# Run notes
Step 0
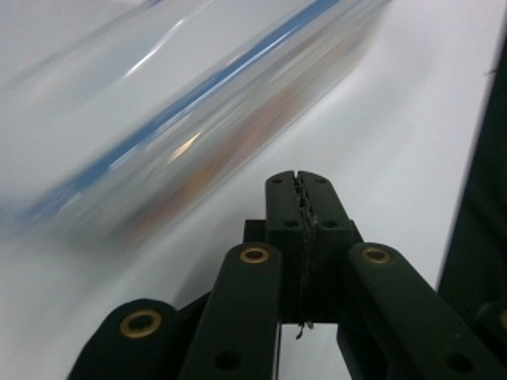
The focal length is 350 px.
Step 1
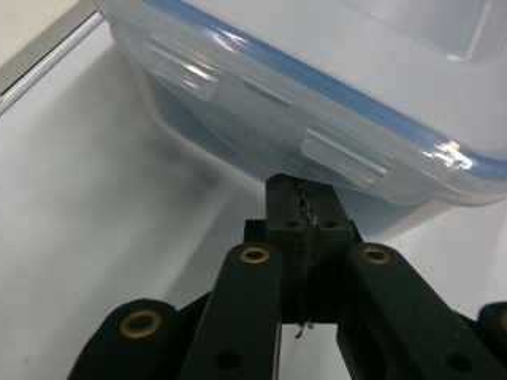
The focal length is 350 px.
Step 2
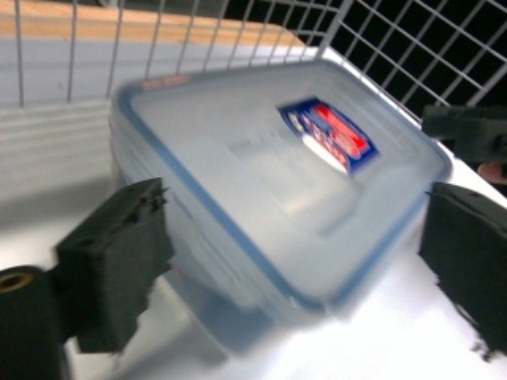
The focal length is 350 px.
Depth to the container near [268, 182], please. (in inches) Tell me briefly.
Approximately 5.7 in.
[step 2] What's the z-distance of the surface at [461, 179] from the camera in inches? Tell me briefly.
Somewhere near 16.5 in.
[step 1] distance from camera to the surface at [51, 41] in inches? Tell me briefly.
It's roughly 5.7 in from the lens.
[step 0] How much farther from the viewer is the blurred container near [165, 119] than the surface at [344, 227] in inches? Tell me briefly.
I'd say 3.5 in.
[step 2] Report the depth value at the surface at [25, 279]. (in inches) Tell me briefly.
That's 2.6 in.
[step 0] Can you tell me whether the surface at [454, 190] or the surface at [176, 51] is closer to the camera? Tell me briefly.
The surface at [454, 190].
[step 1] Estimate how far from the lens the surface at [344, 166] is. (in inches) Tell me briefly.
Approximately 3.1 in.
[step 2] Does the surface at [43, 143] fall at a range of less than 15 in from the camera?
Yes.
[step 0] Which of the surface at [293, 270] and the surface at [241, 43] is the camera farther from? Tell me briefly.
The more distant is the surface at [241, 43].
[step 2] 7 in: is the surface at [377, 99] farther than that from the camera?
Yes.
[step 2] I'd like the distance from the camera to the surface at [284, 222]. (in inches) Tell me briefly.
About 5.2 in from the camera.
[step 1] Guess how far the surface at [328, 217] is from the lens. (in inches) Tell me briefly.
About 3.2 in from the camera.
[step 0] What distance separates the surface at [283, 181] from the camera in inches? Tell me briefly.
It's about 4.2 in away.
